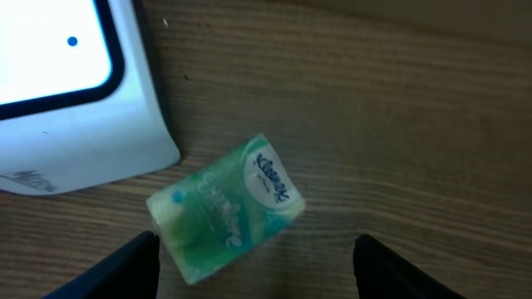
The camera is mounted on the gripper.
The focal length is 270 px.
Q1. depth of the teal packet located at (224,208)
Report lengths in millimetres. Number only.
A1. 143

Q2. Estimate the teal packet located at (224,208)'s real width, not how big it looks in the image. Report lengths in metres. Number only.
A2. 0.050

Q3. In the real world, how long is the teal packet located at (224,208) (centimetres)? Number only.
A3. 7.5

